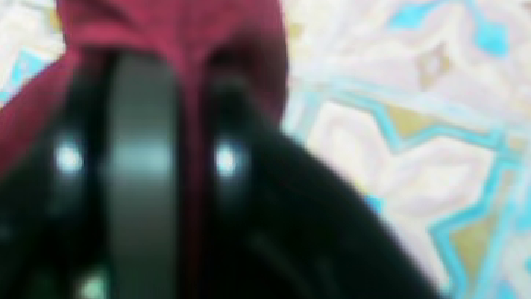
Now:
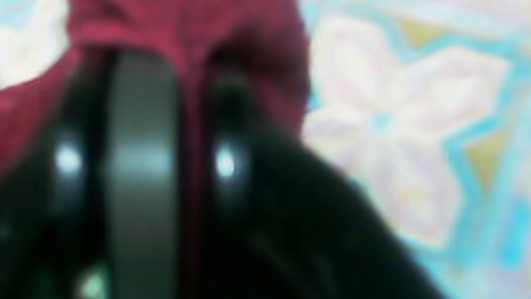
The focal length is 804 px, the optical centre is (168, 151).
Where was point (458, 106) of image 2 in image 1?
[446, 193]
